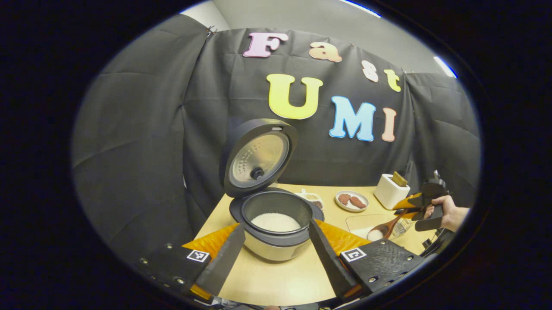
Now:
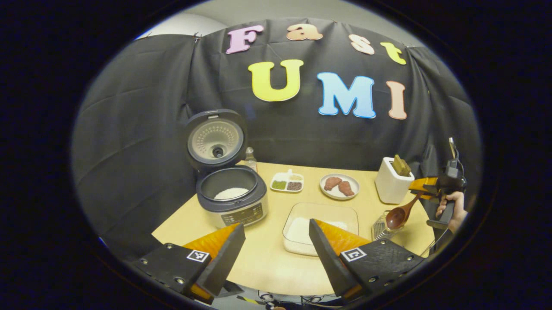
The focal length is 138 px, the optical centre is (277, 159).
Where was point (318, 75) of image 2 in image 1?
[332, 98]
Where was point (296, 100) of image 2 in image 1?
[309, 120]
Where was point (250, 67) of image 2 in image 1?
[269, 77]
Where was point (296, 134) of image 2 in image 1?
[306, 153]
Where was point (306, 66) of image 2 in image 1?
[323, 86]
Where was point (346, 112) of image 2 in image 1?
[351, 135]
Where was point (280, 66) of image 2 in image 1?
[300, 83]
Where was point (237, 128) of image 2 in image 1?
[286, 146]
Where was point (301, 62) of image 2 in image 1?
[320, 82]
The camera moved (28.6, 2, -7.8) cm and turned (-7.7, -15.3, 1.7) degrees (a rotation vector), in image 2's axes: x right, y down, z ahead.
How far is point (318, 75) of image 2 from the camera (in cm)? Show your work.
In image 1: (332, 98)
Lens distortion: too large to triangulate
Depth by eye ≈ 66.0 cm
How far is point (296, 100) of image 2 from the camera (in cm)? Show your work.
In image 1: (309, 120)
Lens distortion: too large to triangulate
Depth by eye ≈ 76.7 cm
